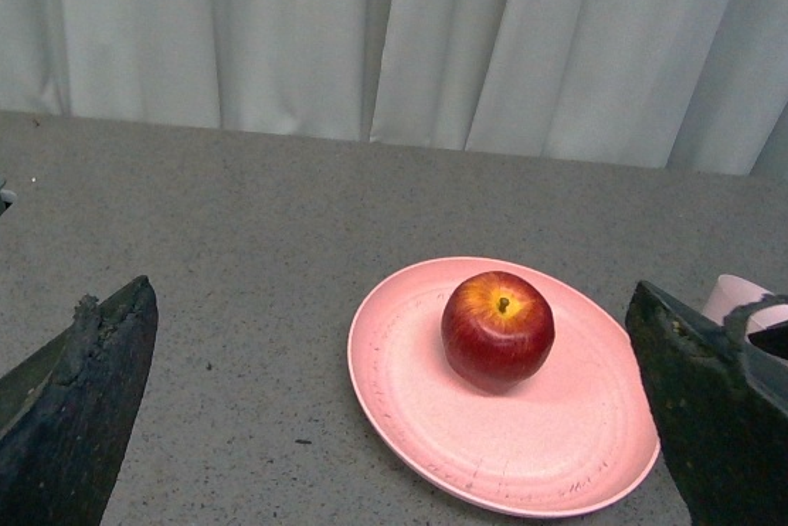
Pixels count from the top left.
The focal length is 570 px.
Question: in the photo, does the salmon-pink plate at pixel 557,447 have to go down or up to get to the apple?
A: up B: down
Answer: A: up

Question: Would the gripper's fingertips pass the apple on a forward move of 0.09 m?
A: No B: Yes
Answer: A: No

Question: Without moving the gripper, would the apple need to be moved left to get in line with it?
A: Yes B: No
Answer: A: Yes

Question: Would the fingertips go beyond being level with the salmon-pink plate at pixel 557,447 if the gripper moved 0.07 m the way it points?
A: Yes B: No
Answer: B: No

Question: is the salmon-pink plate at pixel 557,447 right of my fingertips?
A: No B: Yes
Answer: B: Yes

